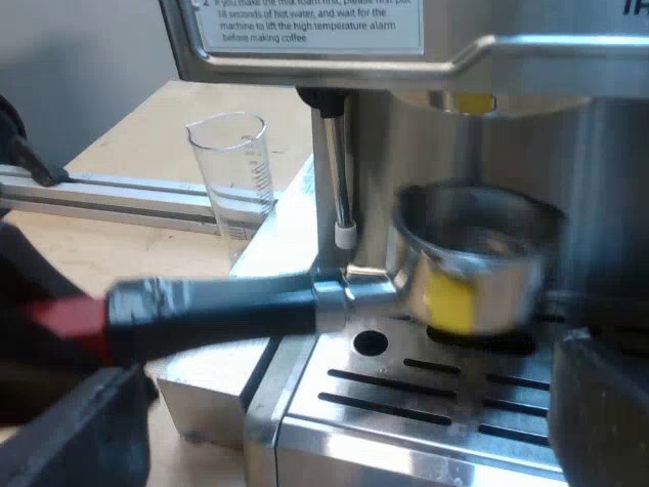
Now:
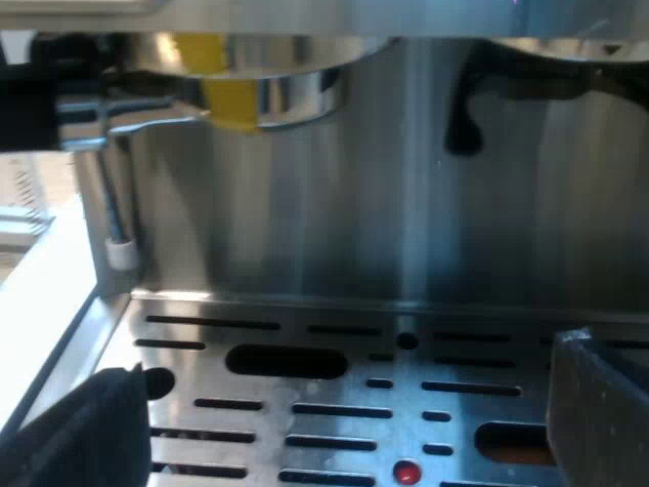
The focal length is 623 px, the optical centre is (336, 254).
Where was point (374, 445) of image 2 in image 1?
hidden
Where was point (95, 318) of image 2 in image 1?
hidden
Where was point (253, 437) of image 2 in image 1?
[454, 396]
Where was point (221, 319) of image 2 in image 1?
hidden
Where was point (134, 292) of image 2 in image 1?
[349, 267]
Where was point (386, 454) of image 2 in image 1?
hidden
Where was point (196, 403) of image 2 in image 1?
[405, 363]
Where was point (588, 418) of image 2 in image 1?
on the gripper
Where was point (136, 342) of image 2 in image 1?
hidden
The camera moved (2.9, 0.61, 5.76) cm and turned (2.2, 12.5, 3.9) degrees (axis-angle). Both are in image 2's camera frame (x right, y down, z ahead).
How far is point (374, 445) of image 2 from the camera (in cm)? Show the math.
Same point in image 1: hidden, so can't triangulate
Depth by eye: about 25.1 cm
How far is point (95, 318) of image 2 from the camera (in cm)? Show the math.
Same point in image 1: hidden, so can't triangulate
Depth by eye: about 31.7 cm
